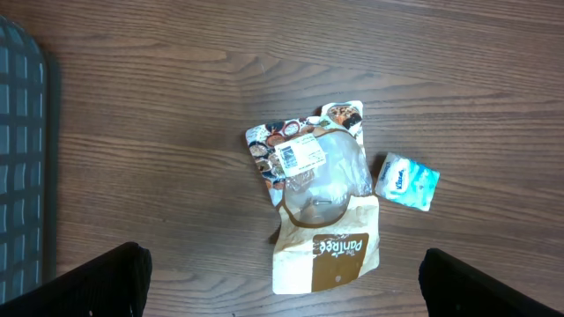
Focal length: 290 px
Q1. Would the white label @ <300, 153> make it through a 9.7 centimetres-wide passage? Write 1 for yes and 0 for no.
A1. 1

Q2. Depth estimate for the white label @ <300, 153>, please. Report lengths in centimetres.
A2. 31.7 centimetres

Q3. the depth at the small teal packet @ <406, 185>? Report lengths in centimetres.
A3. 33.2 centimetres

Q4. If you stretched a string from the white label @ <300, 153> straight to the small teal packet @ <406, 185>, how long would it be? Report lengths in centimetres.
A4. 13.0 centimetres

